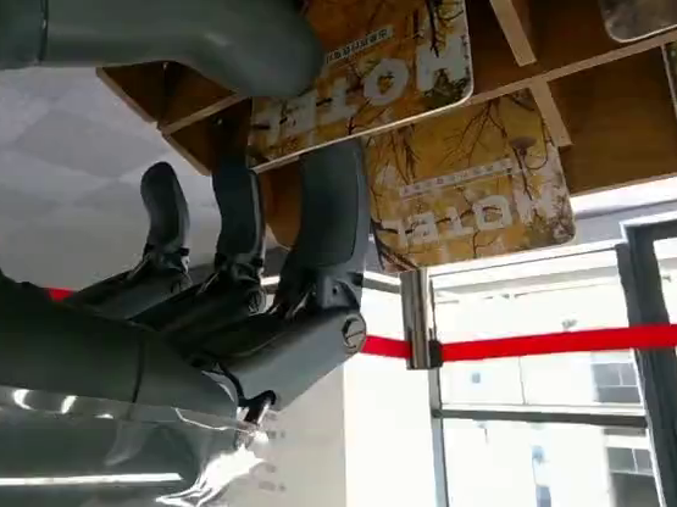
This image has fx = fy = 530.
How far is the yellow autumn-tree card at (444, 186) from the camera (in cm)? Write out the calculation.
Actual size: about 4.4 cm
Endpoints: (371, 200), (561, 164)
Size in the image = sqrt((561 - 371)^2 + (200 - 164)^2) = 193 px
Depth = focal length * actual size / size in the image = 530 * 4.4 / 193 = 12.1 cm
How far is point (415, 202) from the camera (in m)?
0.129
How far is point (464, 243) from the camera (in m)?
0.124
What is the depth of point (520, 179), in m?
0.115
